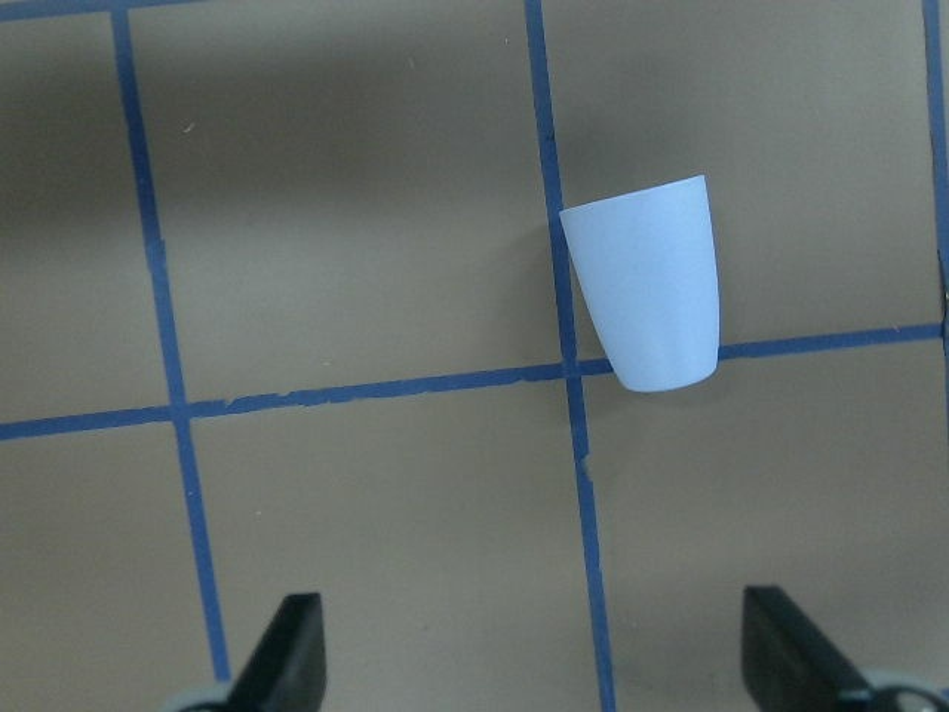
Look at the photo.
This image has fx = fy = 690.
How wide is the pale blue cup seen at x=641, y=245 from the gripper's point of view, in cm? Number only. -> 6.7
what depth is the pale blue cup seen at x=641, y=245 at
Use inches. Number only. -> 13.5
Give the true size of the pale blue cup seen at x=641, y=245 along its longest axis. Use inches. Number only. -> 4.1
